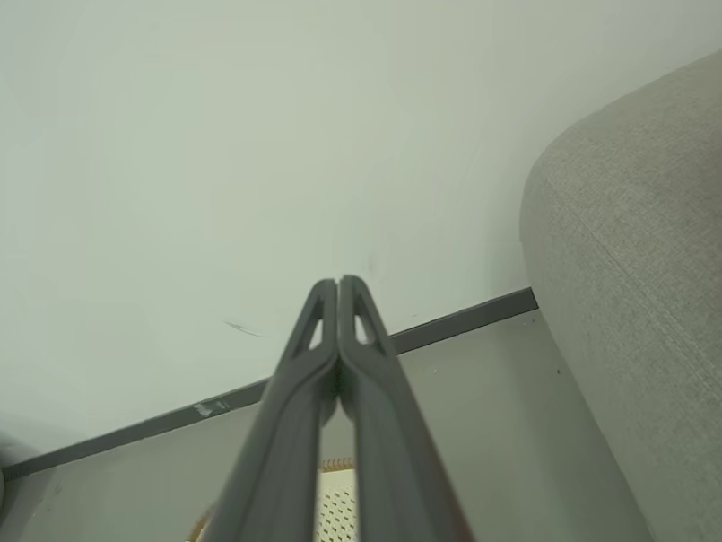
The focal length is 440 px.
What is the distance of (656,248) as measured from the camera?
0.28 meters

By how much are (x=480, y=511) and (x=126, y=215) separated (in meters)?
0.61

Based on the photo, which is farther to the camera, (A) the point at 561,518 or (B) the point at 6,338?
(B) the point at 6,338

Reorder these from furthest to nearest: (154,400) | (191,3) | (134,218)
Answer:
1. (154,400)
2. (134,218)
3. (191,3)

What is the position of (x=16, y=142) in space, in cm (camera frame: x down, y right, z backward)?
(-17.4, -46.1, -54.6)

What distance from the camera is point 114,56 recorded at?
492mm

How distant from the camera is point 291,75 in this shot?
512 millimetres

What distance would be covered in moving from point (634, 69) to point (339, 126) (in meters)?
0.33

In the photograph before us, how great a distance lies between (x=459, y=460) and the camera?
0.60 m

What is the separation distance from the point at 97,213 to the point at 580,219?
60.8cm

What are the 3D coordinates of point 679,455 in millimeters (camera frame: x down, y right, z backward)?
(94, 162, -237)

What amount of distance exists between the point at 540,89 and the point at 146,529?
0.91 metres

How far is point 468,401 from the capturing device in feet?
2.17

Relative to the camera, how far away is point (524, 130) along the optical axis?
1.827 feet

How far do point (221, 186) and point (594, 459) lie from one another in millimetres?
566

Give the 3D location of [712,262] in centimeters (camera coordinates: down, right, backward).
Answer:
(-0.5, 18.3, -24.5)

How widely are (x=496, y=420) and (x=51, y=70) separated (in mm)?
723

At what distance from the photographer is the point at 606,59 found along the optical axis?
1.670 ft

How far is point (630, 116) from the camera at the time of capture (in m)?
0.38

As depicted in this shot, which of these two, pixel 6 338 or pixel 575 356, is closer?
pixel 575 356

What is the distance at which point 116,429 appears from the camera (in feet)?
3.02

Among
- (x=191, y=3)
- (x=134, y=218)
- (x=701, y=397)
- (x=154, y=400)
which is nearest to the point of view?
(x=701, y=397)
